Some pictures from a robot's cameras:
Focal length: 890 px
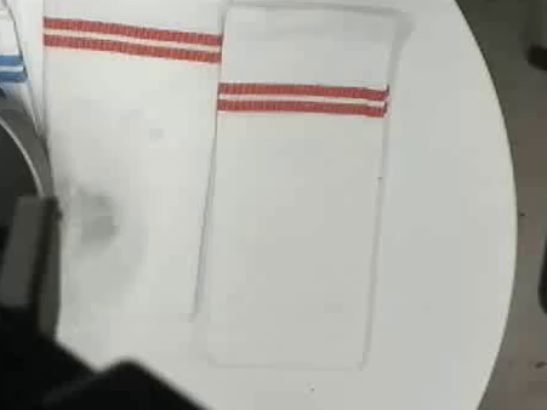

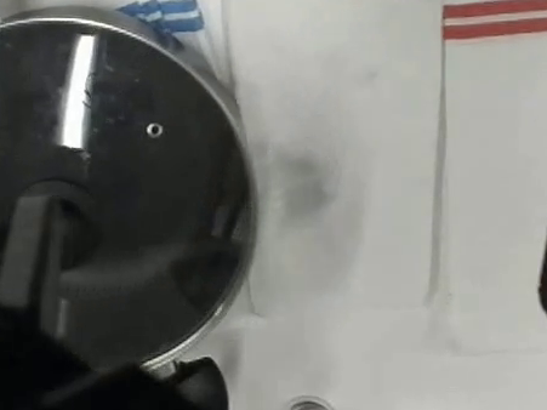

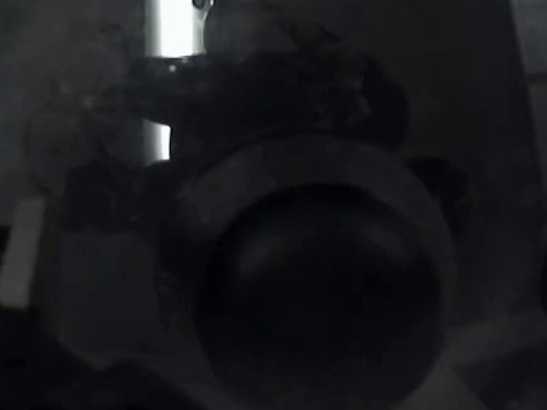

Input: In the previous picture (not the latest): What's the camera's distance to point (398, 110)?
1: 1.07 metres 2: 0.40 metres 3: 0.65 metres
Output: 3
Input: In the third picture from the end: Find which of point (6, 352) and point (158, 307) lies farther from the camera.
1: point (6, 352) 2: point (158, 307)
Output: 2
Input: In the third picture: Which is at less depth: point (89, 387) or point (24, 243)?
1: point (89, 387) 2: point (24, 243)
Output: 1
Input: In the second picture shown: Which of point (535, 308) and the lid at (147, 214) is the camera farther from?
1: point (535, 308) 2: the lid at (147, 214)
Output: 1
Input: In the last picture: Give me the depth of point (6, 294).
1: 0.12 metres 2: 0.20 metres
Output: 1
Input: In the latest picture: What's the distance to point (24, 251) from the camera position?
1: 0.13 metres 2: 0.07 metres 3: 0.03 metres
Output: 1
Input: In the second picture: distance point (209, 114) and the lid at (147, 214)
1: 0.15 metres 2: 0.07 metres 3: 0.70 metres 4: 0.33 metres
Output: 2
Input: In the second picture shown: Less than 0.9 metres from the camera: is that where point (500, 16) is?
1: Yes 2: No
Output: 1
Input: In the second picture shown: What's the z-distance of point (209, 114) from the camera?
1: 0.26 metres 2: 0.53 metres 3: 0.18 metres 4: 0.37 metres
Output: 2
